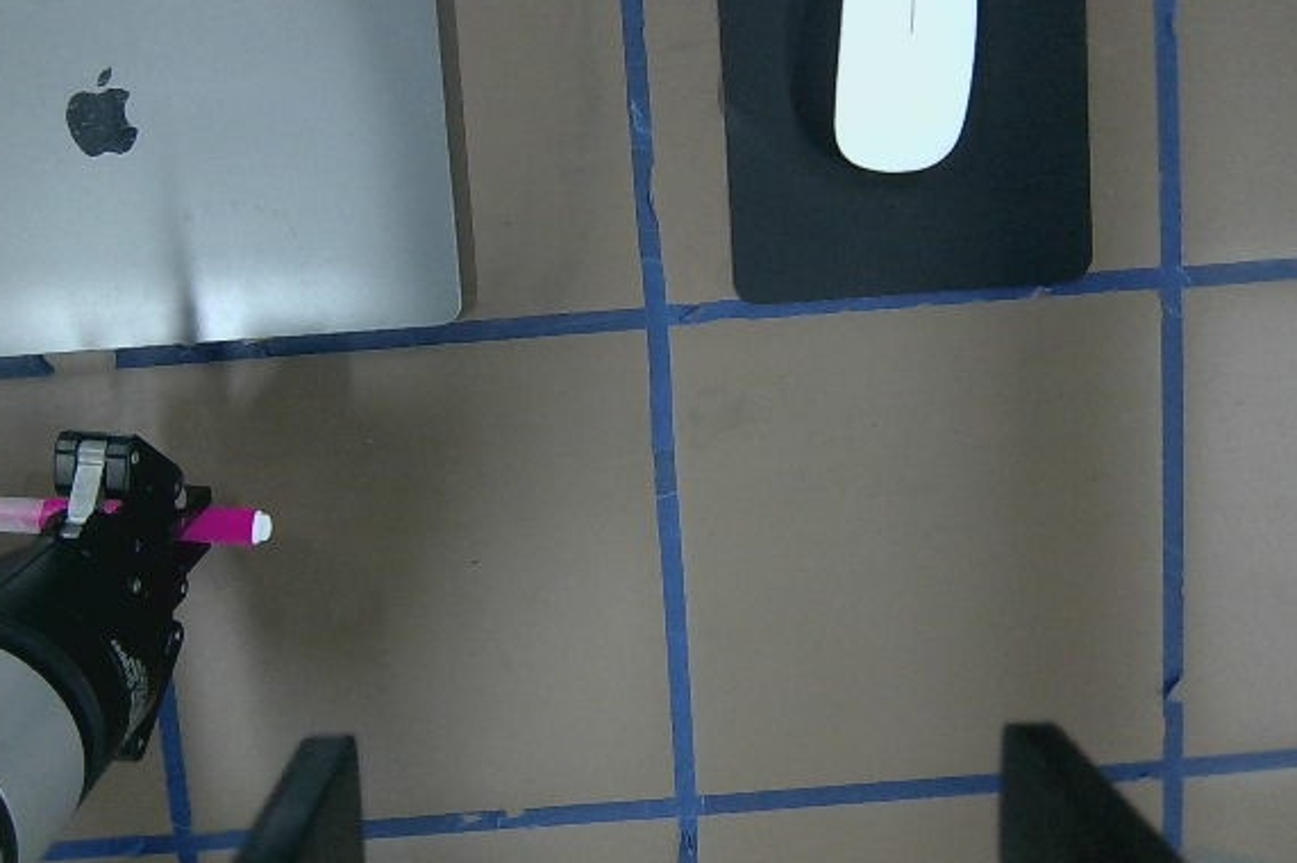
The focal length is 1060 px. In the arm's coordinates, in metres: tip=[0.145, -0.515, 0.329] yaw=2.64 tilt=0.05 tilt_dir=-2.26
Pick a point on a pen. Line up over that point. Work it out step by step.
Pen: pixel (226, 525)
Going straight down, the gripper lands at: (621, 465)
Error right in the picture ~ -0.164 m
Error up in the picture ~ -0.013 m
Picture right, in the arm's axes = (cos(yaw), sin(yaw)) = (cos(2.64), sin(2.64)) = (-0.877, 0.481)
Picture up, in the arm's axes = (-sin(yaw), cos(yaw)) = (-0.481, -0.877)
Move = error right * picture right + error up * picture up = -0.164 * (-0.877, 0.481) + (-0.013) * (-0.481, -0.877) = (0.150, -0.067) m
Target = tip + move = (0.145, -0.515) + (0.150, -0.067) = (0.295, -0.582) m
Distance to move = sqrt(0.150**2 + (-0.067)**2) = 0.164 m
Lined up already (within 0.02 m)? 0.164 >= 0.02, so no
